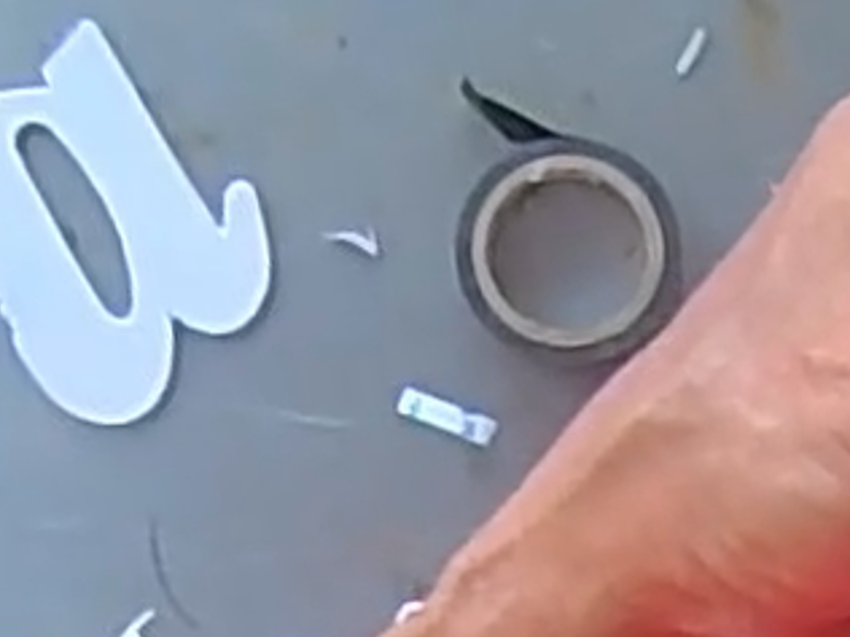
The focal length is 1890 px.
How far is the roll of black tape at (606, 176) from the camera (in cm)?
48.3
